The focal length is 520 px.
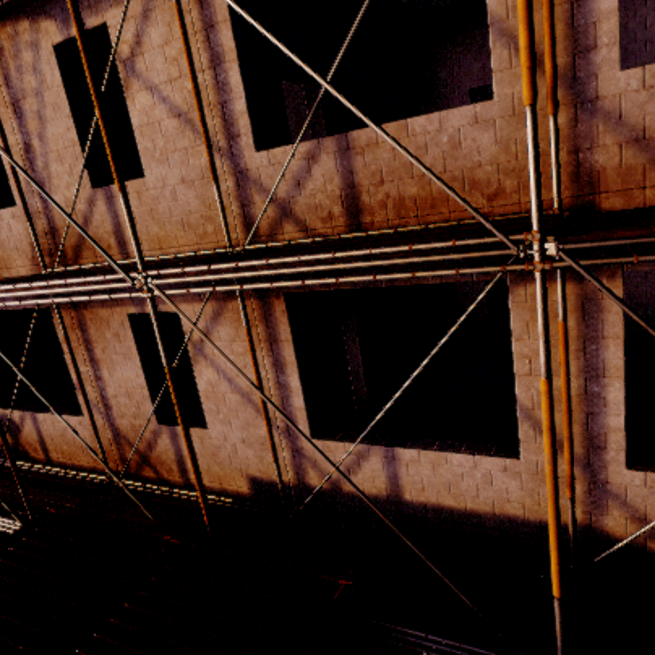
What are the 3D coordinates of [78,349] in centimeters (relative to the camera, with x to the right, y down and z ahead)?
(-450, 41, 948)

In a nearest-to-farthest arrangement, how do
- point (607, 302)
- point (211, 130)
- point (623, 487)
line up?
point (607, 302) → point (623, 487) → point (211, 130)

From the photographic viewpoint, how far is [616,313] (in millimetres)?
5150

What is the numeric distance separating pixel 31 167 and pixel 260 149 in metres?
4.44

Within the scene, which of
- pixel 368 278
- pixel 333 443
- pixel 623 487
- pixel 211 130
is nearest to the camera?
pixel 368 278

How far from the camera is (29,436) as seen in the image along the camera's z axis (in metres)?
11.2

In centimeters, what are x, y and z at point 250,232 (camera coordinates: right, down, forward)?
(-102, -126, 694)

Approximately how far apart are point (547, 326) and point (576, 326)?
72.3 inches

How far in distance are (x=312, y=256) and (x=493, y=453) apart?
3564 mm

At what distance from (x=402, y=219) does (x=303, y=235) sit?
4.38 feet

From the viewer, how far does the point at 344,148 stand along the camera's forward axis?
19.6ft

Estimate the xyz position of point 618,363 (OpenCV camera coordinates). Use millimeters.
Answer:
(3000, 381, 5283)

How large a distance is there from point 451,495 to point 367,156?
4361 millimetres

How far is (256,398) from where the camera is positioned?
7792 mm

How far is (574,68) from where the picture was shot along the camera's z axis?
4.71 metres

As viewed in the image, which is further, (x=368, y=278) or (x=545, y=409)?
(x=368, y=278)

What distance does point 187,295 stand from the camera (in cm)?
782

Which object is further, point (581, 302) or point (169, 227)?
point (169, 227)

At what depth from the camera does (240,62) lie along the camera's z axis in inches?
248

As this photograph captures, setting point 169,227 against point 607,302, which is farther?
point 169,227

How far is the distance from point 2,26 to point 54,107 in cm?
142

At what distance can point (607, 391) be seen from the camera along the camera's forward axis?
5.42 metres

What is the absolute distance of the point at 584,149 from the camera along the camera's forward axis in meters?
4.87
